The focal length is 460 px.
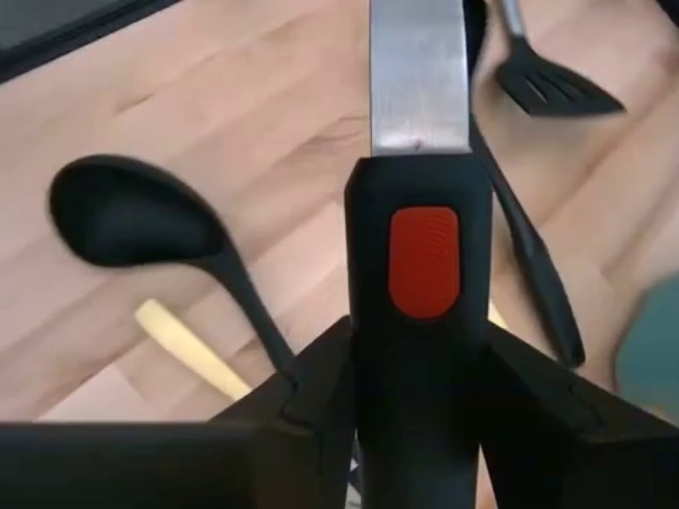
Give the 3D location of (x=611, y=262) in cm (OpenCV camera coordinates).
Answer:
(25.9, 0.7, 41.3)

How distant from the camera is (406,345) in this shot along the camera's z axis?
84mm

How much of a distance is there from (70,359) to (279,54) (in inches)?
10.76

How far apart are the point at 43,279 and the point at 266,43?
9.53 inches

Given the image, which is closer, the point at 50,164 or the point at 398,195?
the point at 398,195

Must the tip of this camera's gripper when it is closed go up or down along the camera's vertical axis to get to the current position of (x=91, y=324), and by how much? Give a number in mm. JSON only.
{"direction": "down", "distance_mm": 25}

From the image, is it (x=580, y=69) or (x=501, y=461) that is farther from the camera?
(x=580, y=69)

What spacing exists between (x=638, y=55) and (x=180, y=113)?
0.494 meters

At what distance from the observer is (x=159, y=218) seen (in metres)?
0.298

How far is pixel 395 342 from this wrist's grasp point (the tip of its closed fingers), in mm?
26

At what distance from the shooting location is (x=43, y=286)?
11.99 inches

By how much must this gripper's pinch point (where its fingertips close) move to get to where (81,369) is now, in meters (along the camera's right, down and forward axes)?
(-0.179, 0.053, 0.190)

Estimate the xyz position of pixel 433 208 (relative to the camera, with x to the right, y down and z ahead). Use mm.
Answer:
(16, -8, 77)

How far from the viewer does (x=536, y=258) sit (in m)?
0.366

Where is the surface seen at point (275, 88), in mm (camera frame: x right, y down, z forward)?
(-51, -134, 376)

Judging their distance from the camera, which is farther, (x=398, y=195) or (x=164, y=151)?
(x=164, y=151)

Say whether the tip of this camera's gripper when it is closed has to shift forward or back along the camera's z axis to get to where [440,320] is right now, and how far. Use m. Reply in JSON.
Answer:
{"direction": "back", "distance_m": 0.027}

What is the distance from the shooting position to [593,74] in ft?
1.534

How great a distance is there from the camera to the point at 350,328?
9.5 cm

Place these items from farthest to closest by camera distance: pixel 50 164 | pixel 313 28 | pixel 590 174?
pixel 590 174 → pixel 313 28 → pixel 50 164

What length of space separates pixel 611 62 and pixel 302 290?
42.6 centimetres

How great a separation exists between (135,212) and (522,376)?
26.9 cm

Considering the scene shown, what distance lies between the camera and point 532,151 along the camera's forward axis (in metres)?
0.423

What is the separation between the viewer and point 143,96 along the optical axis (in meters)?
0.349

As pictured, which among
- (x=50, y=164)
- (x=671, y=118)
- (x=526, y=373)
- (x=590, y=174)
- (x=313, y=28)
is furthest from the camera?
(x=671, y=118)

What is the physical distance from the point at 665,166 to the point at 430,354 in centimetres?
51.5

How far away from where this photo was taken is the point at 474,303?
0.265ft
